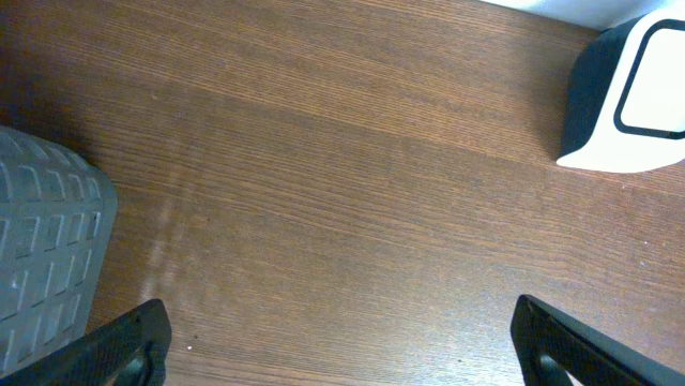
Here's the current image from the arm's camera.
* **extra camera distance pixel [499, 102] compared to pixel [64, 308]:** 3.4 inches
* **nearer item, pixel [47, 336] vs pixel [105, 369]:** Pixel [105, 369]
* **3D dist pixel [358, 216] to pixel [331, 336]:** 4.7 inches
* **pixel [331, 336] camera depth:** 13.2 inches
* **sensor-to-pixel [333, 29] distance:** 13.3 inches
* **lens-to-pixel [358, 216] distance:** 13.3 inches
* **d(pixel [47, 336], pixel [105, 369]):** 9.7 inches
